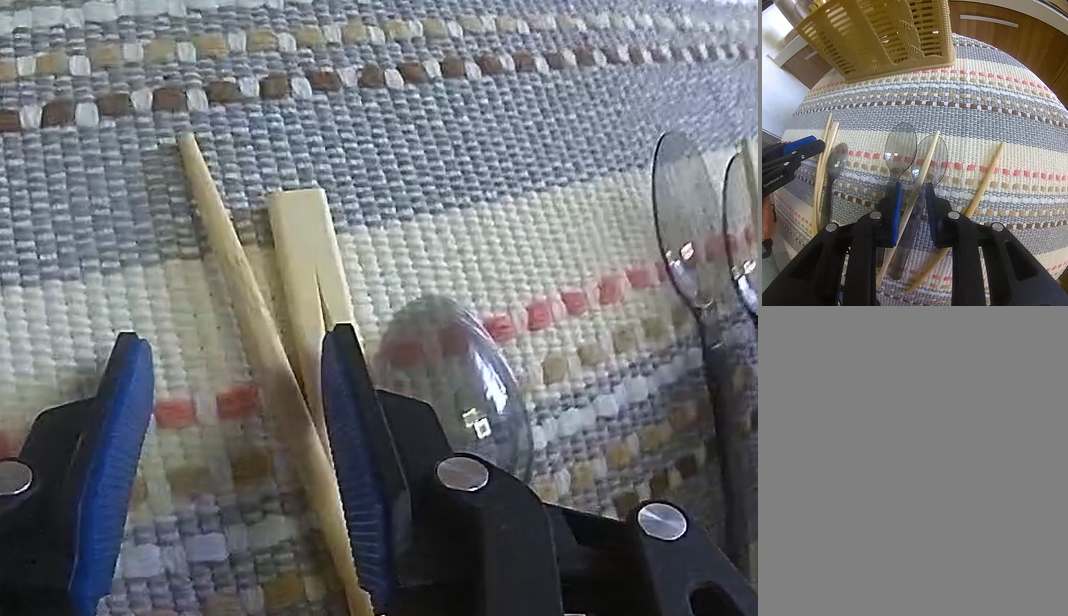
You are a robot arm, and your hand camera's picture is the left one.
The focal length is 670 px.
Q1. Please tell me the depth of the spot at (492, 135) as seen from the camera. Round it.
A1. roughly 17 centimeters

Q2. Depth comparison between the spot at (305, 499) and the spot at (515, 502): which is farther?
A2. the spot at (305, 499)

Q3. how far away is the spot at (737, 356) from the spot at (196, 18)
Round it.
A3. roughly 19 centimeters

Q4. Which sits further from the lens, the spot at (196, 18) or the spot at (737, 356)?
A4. the spot at (737, 356)

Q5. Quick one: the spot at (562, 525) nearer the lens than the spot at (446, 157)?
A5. yes

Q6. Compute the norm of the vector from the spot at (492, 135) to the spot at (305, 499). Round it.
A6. roughly 10 centimeters

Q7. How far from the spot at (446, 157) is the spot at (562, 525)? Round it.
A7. roughly 11 centimeters

